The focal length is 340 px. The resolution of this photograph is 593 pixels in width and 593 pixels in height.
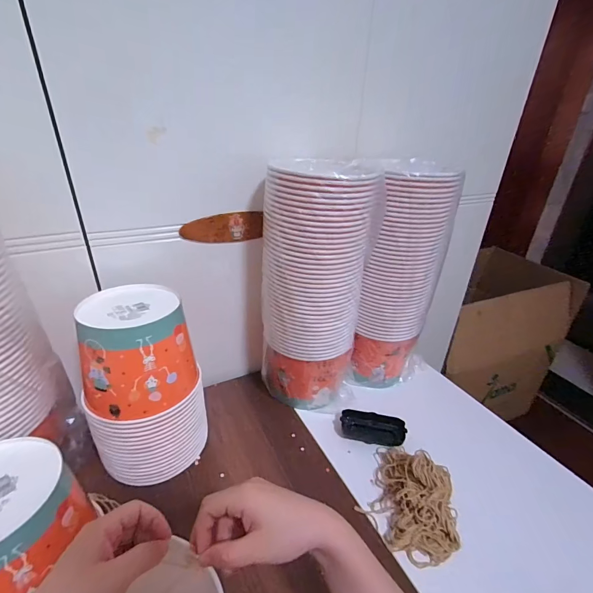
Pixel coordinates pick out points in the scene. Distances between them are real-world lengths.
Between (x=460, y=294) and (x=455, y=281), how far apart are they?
0.04 m

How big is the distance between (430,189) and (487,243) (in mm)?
1351

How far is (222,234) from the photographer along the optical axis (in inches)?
22.63

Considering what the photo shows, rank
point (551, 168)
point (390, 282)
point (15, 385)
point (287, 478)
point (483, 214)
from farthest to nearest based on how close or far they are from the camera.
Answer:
point (551, 168), point (483, 214), point (390, 282), point (287, 478), point (15, 385)

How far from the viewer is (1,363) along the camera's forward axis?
0.37m

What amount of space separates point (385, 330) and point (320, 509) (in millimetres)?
368

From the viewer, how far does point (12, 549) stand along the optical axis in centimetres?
30.1

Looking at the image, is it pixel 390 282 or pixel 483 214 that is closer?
pixel 390 282

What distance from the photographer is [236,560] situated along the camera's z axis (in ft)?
0.91

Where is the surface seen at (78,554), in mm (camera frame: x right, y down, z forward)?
(-155, 184, 240)

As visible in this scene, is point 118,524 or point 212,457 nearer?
point 118,524

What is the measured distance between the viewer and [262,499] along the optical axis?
29.4 centimetres

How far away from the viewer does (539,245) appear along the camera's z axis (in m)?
1.84

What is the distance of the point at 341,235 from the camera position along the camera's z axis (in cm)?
46.5

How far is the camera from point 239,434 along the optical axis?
1.933 ft

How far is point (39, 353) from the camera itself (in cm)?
43.8

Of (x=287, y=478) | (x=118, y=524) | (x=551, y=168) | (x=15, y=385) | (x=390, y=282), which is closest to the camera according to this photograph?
(x=118, y=524)

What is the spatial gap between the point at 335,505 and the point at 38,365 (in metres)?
0.45

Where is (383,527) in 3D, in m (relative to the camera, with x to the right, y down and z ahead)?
(0.120, 0.318, 0.464)

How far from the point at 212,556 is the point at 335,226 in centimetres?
37.8

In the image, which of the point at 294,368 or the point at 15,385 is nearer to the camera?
the point at 15,385

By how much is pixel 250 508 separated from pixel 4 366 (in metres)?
0.32

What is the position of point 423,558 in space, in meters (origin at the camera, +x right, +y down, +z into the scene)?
(0.163, 0.336, 0.433)
